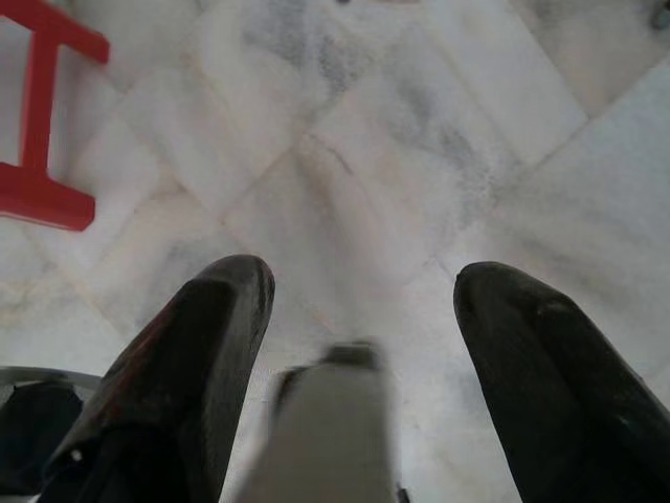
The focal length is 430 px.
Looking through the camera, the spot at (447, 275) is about 63.5 cm away.
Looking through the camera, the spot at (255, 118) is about 68.8 cm away.
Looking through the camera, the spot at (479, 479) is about 60.3 cm away.
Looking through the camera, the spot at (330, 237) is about 66.2 cm away.
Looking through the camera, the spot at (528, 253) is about 62.3 cm away.
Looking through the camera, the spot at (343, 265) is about 65.6 cm away.
